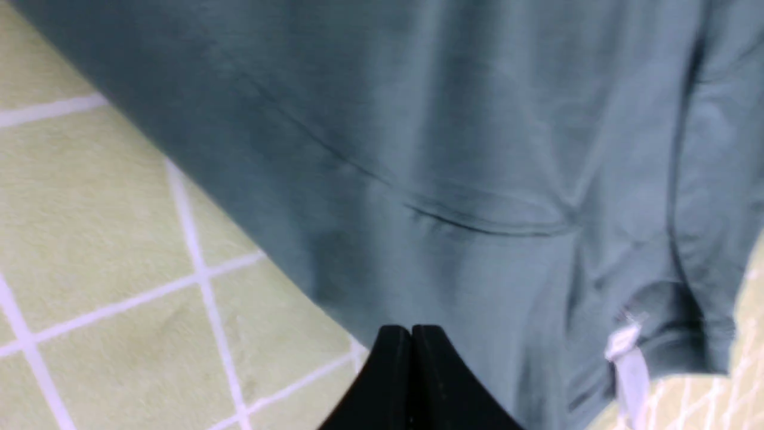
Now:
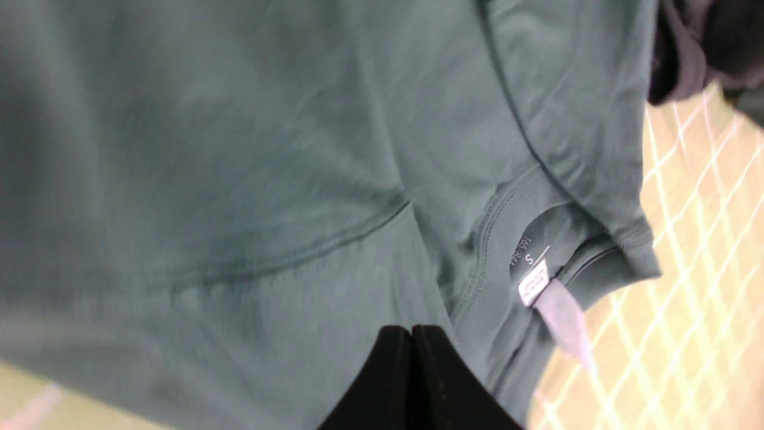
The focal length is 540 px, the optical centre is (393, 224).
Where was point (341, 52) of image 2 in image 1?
[589, 77]
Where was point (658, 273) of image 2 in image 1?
[725, 372]
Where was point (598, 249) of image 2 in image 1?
[678, 335]
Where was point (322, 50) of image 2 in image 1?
[579, 69]
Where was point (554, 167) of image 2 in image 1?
[681, 245]
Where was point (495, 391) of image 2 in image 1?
[552, 424]
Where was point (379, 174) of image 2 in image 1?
[570, 190]
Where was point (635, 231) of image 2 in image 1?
[725, 325]
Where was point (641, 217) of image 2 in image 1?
[731, 317]
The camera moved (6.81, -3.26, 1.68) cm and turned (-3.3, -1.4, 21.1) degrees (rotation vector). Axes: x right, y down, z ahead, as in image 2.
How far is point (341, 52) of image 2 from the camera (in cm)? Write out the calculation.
In image 1: (589, 77)
Lens distortion: small
Without the rotation = (589, 77) rotated by (3.3, 1.4, -21.1) degrees = (534, -23)
Disparity in x = 534 - 341 = 193 px
Pixels from centre = 534 - 393 = 141 px
Depth = (focal length * move right - pixels from centre * move ahead) / disparity = (540 * 6.81 - 141 * 1.68) / 193 = (3677.4 - 236.88) / 193 = 3440.52 / 193 = 17.8 cm
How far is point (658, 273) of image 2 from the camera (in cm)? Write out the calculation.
In image 1: (725, 372)
Lens distortion: small
Without the rotation = (725, 372) rotated by (3.3, 1.4, -21.1) degrees = (767, 210)
Disparity in x = 767 - 658 = 109 px
Pixels from centre = 767 - 393 = 374 px
Depth = (focal length * move right - pixels from centre * move ahead) / disparity = (540 * 6.81 - 374 * 1.68) / 109 = (3677.4 - 628.32) / 109 = 3049.08 / 109 = 28.0 cm
